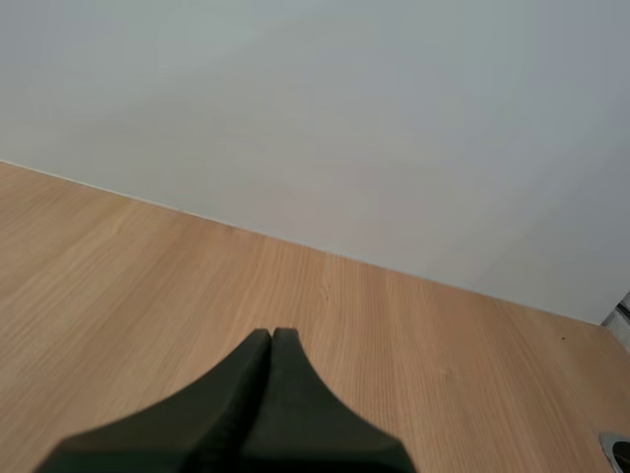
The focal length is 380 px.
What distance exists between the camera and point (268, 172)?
1.545ft

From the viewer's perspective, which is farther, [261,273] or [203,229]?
[203,229]

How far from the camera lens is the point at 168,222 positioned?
0.481 metres

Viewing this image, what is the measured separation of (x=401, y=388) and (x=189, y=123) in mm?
370

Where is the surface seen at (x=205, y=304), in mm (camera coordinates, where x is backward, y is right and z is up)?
(-379, -112, -63)

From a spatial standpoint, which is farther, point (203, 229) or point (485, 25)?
point (203, 229)

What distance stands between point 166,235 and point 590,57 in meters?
0.492

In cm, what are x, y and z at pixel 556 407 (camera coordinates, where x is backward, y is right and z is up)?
(-38.4, 24.3, -17.0)

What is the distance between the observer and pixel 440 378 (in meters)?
0.377

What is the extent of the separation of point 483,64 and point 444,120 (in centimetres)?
6.5

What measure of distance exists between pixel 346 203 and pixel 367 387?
0.227 meters

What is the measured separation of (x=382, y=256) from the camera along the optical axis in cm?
51.6

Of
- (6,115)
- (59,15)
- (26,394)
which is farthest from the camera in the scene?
(6,115)

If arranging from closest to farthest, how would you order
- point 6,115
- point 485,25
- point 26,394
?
point 26,394 < point 485,25 < point 6,115

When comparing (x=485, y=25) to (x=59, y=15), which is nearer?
(x=485, y=25)

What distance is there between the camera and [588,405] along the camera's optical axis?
1.309 feet

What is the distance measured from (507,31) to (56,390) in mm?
497

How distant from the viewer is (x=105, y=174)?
49.5 cm

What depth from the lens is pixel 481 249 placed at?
0.499m

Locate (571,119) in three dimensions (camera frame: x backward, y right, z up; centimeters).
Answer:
(-40.8, 27.4, 13.0)

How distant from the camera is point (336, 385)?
0.336 meters

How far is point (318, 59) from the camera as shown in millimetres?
399

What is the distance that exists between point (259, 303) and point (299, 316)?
0.147 ft
